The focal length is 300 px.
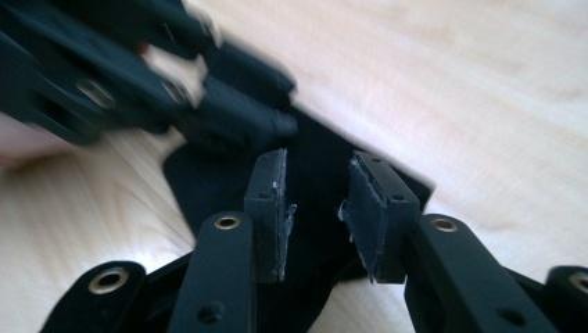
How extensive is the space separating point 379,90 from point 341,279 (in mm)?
123

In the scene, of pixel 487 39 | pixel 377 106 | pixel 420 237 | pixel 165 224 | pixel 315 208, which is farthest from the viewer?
pixel 487 39

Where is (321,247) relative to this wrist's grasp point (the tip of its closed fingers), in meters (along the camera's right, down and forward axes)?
(0.002, 0.024, 0.001)

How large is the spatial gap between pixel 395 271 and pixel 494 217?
3.77 inches

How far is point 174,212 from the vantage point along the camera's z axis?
0.515 ft

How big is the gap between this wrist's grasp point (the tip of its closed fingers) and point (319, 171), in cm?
3.3

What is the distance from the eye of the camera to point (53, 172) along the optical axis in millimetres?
176

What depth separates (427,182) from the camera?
154mm

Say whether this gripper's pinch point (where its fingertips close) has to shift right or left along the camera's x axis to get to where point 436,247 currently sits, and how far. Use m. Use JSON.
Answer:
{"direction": "right", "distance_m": 0.020}

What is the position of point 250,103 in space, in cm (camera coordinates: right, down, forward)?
(-1.6, -2.3, 11.3)

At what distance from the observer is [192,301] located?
4.9 centimetres

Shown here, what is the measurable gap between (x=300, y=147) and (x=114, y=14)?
9.4 cm

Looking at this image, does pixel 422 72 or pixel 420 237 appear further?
pixel 422 72

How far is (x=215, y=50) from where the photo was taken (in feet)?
0.379

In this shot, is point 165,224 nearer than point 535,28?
Yes

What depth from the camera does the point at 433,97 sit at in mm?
185

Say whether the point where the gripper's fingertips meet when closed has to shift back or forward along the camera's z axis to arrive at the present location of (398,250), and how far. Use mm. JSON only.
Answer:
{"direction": "back", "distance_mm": 36}

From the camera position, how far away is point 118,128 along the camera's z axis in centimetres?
11.1

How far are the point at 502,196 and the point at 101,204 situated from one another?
20.9 centimetres

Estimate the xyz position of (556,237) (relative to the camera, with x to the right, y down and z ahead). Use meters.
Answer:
(0.120, 0.033, 0.137)

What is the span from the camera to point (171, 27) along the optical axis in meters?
0.121

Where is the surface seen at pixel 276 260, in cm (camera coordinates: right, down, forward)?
(-0.4, 2.5, 7.9)

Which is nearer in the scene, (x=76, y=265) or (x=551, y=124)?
(x=76, y=265)

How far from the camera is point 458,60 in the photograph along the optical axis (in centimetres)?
20.1

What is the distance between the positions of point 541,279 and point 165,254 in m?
0.169

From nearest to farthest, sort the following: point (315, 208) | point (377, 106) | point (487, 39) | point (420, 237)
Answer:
point (420, 237) < point (315, 208) < point (377, 106) < point (487, 39)

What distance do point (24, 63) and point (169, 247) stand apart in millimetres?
93
